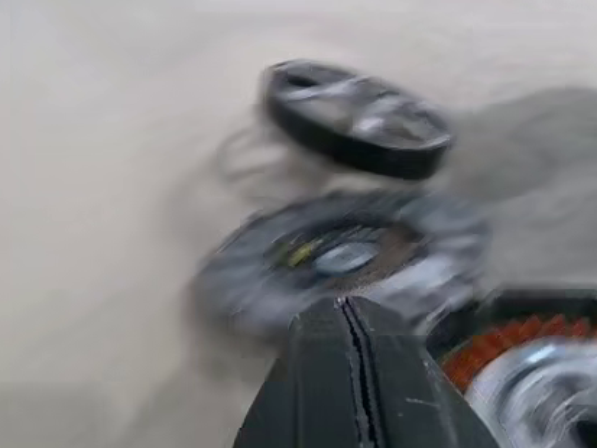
Operator: Please identify which of the housing located at (591,440) and point (198,197) is nearest the camera.
Robot: The housing located at (591,440)
Operator: the depth at point (479,312)?
Robot: 14.2 centimeters
Operator: Depth reading at point (590,337)?
Robot: 13.9 centimeters
Operator: From this vantage point, how far off is point (438,333)?
Robot: 13.6 centimeters
